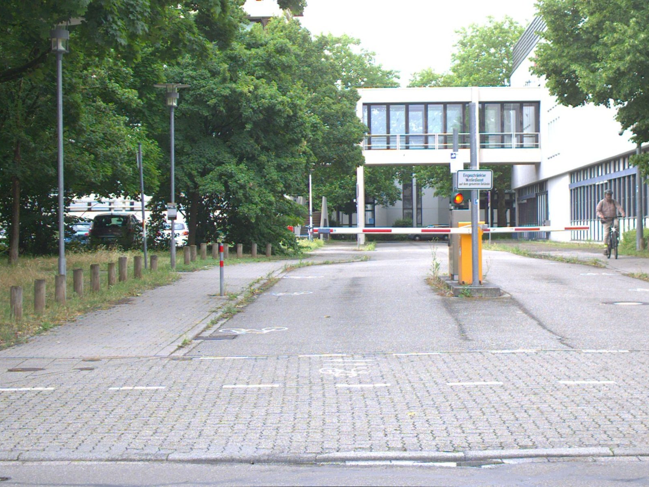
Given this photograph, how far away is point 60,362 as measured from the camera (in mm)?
14620

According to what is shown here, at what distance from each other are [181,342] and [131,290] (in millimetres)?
8150

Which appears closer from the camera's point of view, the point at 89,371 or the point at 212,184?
the point at 89,371

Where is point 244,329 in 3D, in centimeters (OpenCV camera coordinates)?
(-104, 111, 1821)

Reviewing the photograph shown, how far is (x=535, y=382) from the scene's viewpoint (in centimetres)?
1262

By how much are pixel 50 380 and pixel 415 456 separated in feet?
15.8

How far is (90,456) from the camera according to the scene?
31.2 feet

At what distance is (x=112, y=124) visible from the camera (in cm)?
3896

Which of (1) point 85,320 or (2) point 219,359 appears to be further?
(1) point 85,320

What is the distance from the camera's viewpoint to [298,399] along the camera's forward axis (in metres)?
11.7

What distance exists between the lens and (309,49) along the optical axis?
152 feet

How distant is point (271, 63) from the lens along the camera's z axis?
44.1 meters

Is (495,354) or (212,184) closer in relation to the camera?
(495,354)

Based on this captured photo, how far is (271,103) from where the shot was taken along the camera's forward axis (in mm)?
42055

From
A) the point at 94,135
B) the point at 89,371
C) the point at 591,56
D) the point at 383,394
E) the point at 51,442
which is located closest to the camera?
the point at 51,442

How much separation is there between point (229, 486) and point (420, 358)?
6351mm

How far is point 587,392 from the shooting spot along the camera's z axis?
1208cm

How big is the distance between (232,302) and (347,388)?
9.90 m

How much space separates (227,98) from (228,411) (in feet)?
102

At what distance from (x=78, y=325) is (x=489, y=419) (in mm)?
8784

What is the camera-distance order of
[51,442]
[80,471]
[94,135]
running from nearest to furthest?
[80,471], [51,442], [94,135]

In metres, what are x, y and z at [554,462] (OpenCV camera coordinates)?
(1.53, 1.45, 9.26)

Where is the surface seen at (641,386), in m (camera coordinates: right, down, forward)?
(2.84, 1.27, 12.45)
